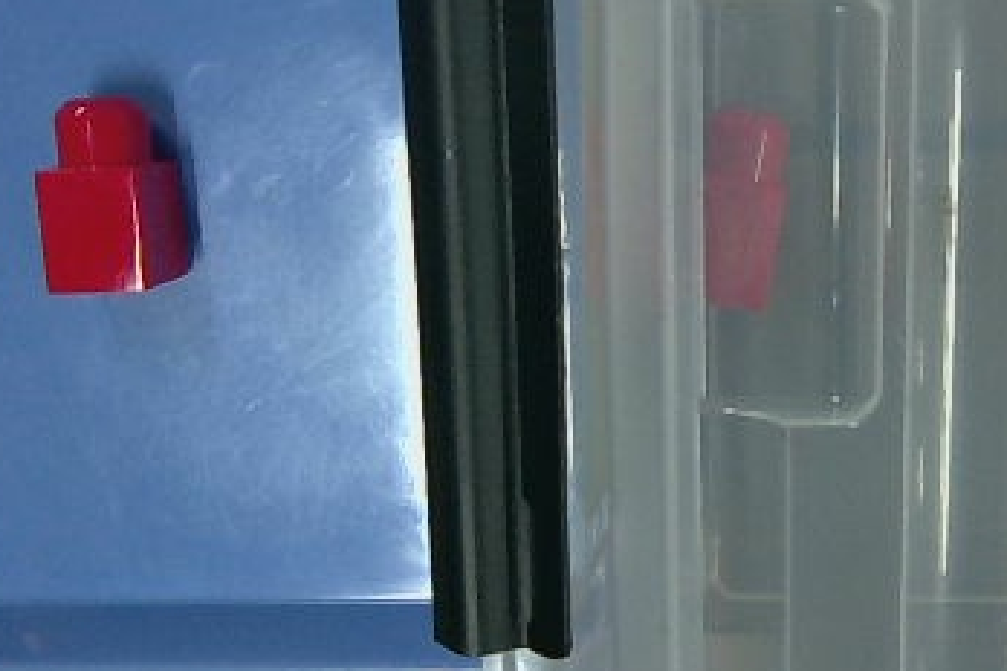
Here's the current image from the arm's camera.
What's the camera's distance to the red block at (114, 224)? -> Around 0.40 metres.
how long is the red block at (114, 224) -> It measures roughly 0.06 metres.
